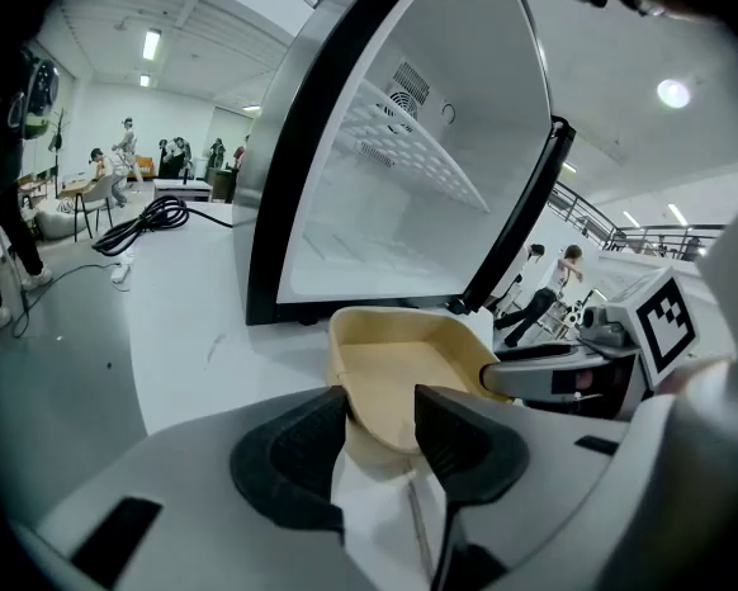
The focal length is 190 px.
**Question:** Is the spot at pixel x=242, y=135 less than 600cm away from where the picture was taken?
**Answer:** yep

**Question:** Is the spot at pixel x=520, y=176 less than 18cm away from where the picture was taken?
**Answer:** nope

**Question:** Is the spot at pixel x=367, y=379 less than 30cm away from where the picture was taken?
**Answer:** yep

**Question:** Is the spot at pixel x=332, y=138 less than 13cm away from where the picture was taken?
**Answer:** yep

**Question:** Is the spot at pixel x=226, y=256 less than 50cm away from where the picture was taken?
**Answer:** yep

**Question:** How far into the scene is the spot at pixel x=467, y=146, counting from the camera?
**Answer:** 0.340m

